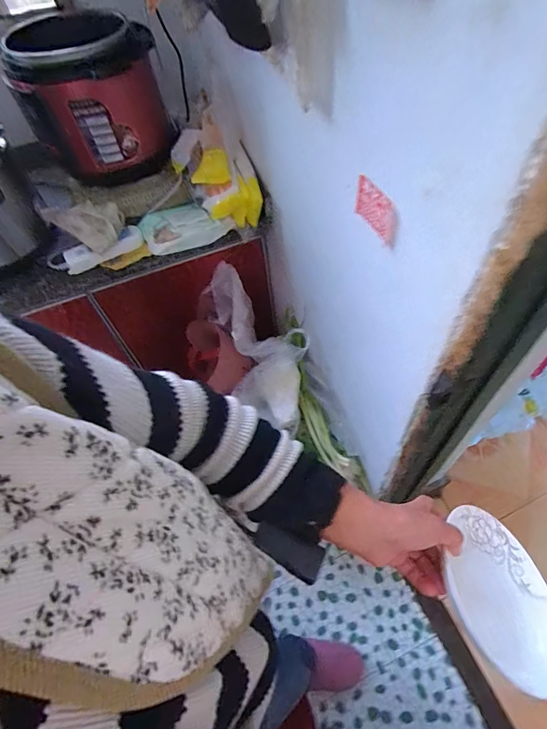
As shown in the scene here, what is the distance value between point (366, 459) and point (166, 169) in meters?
0.81

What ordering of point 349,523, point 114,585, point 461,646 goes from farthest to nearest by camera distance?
point 461,646 → point 349,523 → point 114,585

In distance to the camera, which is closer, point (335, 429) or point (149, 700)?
point (149, 700)

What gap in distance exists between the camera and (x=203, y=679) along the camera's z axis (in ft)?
0.77

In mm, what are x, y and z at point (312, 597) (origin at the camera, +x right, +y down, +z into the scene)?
(123, 714, 1132)

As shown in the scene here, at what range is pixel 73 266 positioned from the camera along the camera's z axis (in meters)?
0.87

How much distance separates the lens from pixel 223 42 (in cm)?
74.6

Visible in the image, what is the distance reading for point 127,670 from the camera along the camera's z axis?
0.19 meters

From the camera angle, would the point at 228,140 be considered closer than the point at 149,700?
No

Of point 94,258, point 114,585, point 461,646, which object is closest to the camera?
point 114,585

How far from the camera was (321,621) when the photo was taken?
109.7 centimetres

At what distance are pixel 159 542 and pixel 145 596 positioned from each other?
0.086ft

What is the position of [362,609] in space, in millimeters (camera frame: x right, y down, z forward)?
(269, 735, 1101)

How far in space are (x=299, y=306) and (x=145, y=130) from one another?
550 mm

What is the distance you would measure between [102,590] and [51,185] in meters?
1.15

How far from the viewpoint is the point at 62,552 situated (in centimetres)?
16.4

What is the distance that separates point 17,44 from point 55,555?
97.6 cm

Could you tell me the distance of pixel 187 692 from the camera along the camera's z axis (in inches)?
8.63

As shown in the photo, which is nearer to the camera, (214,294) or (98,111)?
(98,111)

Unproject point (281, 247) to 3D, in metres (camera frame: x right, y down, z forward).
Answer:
(0.023, -0.292, 0.982)

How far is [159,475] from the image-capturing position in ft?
0.71

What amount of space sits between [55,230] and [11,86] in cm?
29.8

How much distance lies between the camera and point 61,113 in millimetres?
790
